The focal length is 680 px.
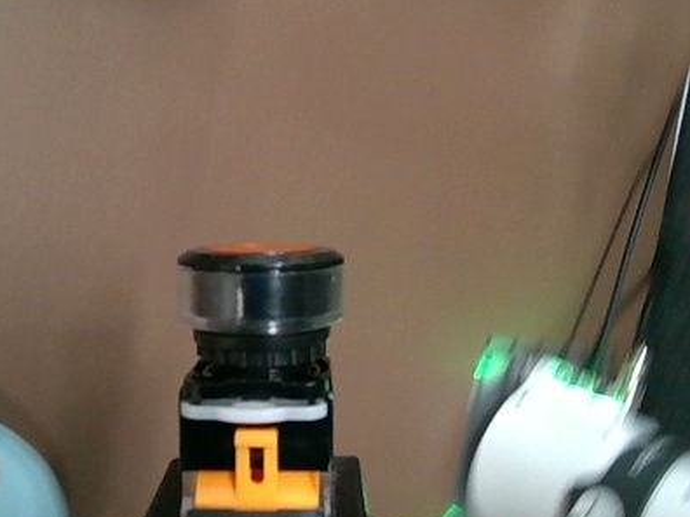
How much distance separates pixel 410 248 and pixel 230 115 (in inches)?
7.14

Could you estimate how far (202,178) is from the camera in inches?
15.91

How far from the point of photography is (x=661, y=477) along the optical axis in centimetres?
52.1

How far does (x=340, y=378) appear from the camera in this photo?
0.50 m

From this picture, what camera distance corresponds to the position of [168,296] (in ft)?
1.32

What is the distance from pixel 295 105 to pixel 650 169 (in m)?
0.46

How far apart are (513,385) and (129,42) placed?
0.45 meters

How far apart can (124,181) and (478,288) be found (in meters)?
0.32

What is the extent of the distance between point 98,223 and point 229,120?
0.10m

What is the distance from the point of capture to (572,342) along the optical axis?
2.242 ft

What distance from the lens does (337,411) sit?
49.8 centimetres

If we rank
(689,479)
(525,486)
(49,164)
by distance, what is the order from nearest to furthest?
(49,164), (689,479), (525,486)

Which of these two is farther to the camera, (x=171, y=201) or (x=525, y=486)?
(x=525, y=486)

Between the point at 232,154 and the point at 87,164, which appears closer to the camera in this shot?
the point at 87,164

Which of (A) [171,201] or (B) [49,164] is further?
(A) [171,201]

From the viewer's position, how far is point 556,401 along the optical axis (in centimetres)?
60.2

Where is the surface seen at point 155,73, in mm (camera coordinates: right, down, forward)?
(-108, -105, 376)

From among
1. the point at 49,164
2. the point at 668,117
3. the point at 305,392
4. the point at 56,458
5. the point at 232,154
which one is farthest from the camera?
the point at 668,117

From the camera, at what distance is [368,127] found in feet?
1.57

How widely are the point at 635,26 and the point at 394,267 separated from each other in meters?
0.37

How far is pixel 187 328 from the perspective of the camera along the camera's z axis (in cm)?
41.2

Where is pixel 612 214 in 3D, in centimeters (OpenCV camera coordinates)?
(26.8, -4.4, 69.3)

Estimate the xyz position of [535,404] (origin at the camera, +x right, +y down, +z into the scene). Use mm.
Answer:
(165, 127, 598)
